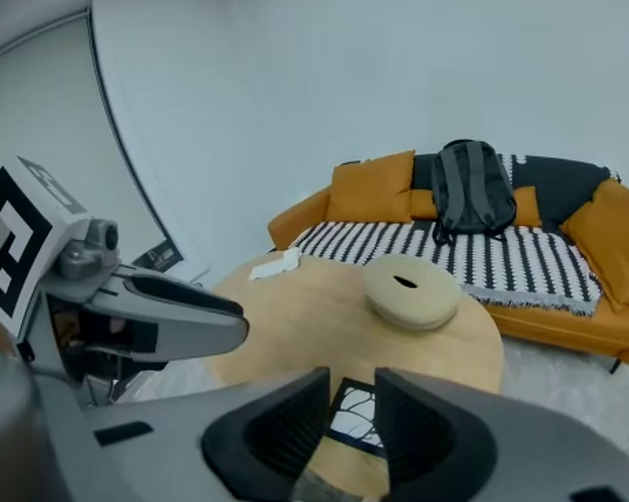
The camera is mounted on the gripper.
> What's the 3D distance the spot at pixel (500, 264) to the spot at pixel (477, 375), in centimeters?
about 46.1 cm
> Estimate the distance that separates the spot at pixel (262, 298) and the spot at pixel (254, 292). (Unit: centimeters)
about 5.8 cm
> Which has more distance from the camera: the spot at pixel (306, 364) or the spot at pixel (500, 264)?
the spot at pixel (500, 264)
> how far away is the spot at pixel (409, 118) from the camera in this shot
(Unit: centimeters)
about 91.8 cm
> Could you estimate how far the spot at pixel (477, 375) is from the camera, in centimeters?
about 25.3 cm
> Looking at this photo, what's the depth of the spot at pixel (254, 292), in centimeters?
about 71.4 cm
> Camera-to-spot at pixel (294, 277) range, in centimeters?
about 71.4 cm
